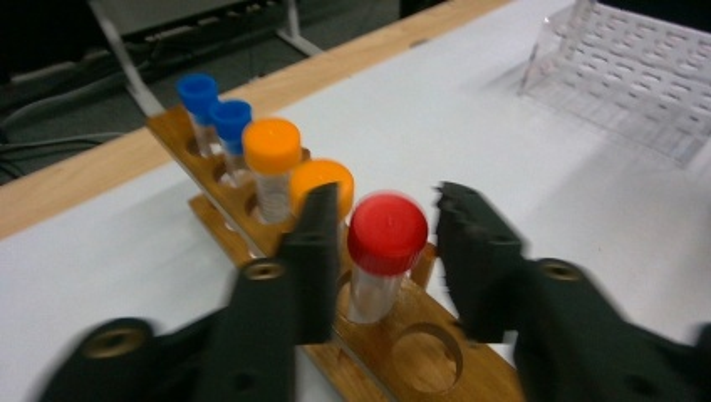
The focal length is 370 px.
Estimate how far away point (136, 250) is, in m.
0.25
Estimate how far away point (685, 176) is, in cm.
29.1
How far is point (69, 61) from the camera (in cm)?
170.3
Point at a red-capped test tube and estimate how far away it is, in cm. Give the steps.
Pixel: (388, 221)
Endpoints: (352, 257), (416, 257)
Span in the image = 416 - 352 = 64 px
Physical span ~ 1.5 cm
Depth = focal length * physical span / span in the image = 370 * 1.5 / 64 = 8.7 cm
